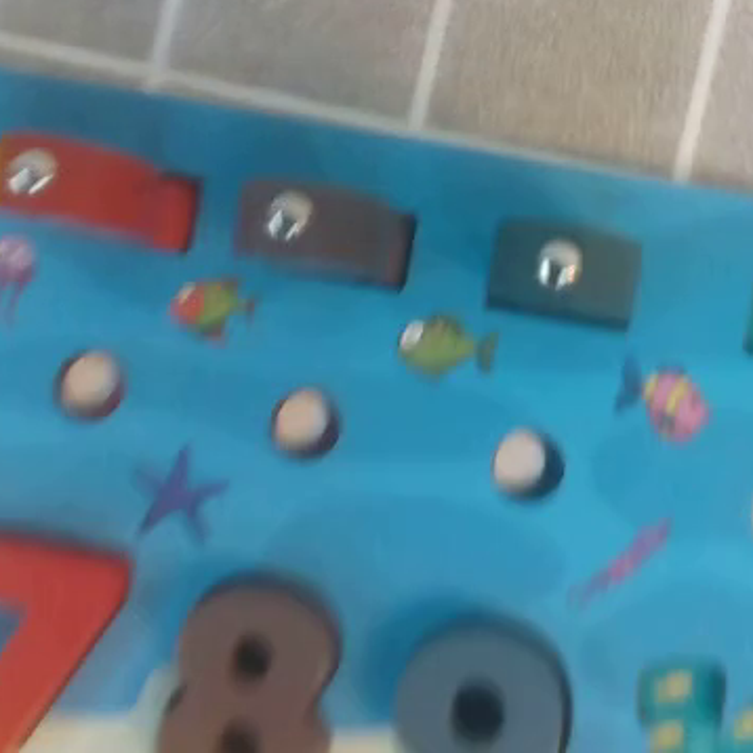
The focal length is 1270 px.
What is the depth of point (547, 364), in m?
0.217
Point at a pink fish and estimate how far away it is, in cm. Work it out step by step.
Location: (653, 537)
Edge pixels: (575, 604), (670, 524)
Apparent span = sqrt((670 - 575)**2 + (604 - 524)**2) = 124 px
True span ~ 2.1 cm
Depth = focal length * true span / apparent span = 1270 * 2.1 / 124 = 21.5 cm
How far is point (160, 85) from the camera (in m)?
0.232
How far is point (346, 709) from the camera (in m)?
0.215
